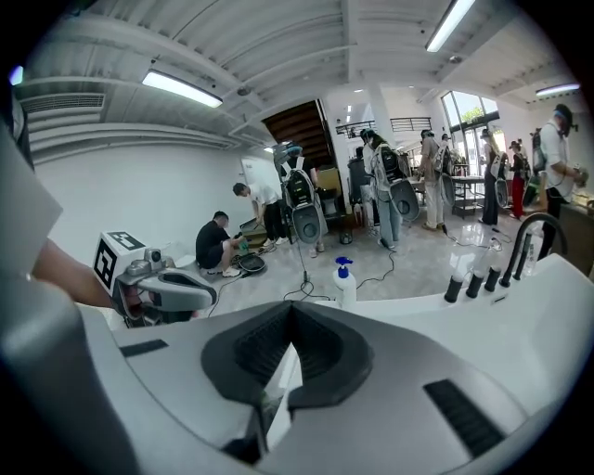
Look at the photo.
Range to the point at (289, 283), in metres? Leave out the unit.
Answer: 1.600
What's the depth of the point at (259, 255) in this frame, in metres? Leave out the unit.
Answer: 2.540
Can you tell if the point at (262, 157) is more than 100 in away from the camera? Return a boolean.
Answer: true
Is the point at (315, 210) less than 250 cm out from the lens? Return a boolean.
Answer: true
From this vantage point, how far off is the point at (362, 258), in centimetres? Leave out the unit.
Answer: 169.9
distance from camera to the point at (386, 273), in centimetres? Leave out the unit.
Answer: 132.5
